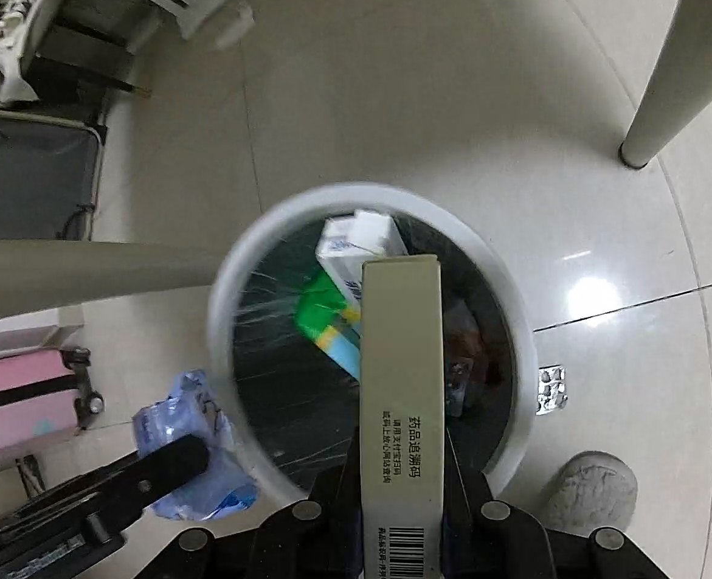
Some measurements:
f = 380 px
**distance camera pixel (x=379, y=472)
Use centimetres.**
Close to 7.8 cm.

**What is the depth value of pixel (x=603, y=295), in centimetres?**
Close to 36.0 cm.

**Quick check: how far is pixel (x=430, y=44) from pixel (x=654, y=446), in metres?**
About 0.623 m.

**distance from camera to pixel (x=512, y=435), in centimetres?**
Approximately 16.8 cm.

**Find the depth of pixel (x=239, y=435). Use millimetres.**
274 mm from the camera.

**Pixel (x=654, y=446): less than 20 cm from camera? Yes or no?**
no

